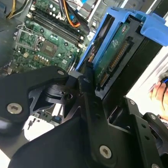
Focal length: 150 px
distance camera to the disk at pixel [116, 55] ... 11.6 cm
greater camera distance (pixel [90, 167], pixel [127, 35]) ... Pixel [127, 35]
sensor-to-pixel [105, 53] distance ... 13.9 cm
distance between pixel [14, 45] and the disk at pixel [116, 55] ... 42.0 cm
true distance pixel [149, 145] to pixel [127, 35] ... 7.5 cm
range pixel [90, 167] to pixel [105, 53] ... 10.1 cm
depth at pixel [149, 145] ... 7.6 cm
